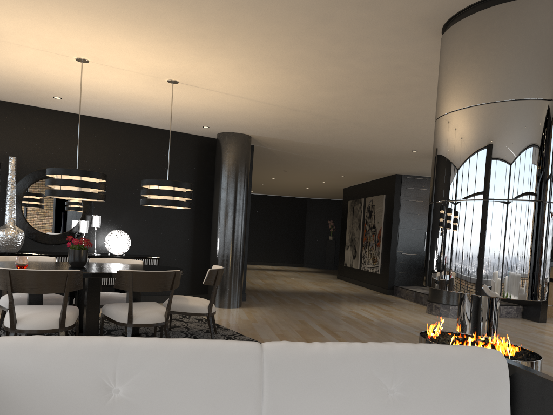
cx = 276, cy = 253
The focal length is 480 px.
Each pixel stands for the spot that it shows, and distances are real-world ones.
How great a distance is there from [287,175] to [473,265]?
31.4ft

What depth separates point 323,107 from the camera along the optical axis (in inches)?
222

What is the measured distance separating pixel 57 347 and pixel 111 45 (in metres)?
3.38

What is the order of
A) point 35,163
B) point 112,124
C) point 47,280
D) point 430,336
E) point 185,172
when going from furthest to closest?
point 185,172, point 112,124, point 35,163, point 47,280, point 430,336

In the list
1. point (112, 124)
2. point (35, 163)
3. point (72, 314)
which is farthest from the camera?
point (112, 124)

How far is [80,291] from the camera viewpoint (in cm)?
483

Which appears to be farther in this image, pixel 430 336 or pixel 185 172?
pixel 185 172

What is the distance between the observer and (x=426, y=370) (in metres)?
1.76

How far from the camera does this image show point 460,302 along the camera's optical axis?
324cm

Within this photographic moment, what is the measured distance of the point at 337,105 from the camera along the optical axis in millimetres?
5538

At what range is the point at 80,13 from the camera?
352 centimetres

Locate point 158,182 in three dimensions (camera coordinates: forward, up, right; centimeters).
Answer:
(478, 71, -118)

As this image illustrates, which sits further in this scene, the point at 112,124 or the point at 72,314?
the point at 112,124

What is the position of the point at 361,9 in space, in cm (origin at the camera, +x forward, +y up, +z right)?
(321, 164, 57)

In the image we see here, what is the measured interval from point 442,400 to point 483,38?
2.33 metres

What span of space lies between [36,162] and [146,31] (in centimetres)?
358

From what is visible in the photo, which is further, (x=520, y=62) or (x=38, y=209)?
(x=38, y=209)

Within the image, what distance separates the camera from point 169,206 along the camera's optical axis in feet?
16.4

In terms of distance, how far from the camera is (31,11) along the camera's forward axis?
140 inches

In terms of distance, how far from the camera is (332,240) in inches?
726

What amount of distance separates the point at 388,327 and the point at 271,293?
3.49 metres

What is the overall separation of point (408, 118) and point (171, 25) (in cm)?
332

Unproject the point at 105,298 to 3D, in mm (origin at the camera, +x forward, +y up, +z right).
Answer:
(5026, -478, -1808)
